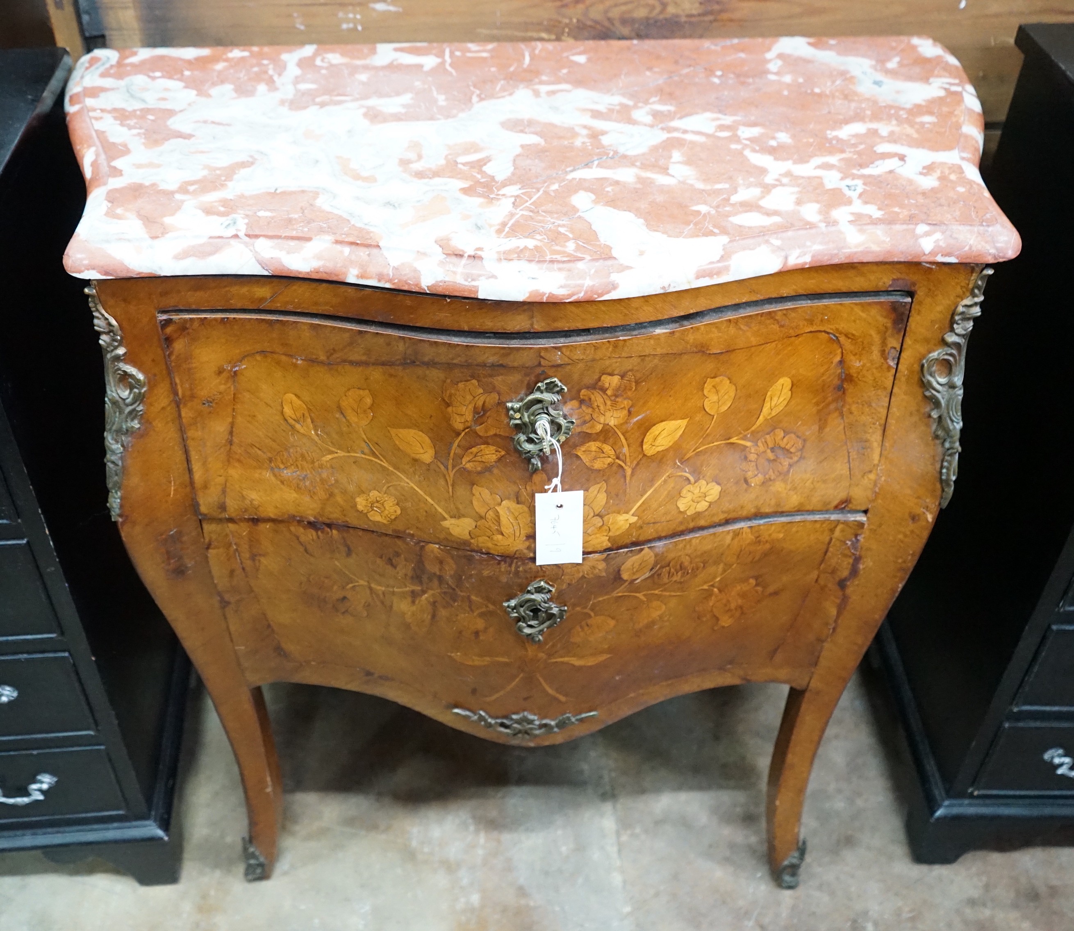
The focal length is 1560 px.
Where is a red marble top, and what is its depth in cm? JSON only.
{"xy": [529, 160], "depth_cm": 134.9}
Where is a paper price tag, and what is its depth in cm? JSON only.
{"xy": [558, 527], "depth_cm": 133.7}
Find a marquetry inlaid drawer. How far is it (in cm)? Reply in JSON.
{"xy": [458, 435], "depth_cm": 129.8}
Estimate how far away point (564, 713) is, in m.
1.549
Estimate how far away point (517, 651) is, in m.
1.458
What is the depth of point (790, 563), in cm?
143.9
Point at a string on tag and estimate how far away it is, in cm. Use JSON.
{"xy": [558, 455], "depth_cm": 129.6}
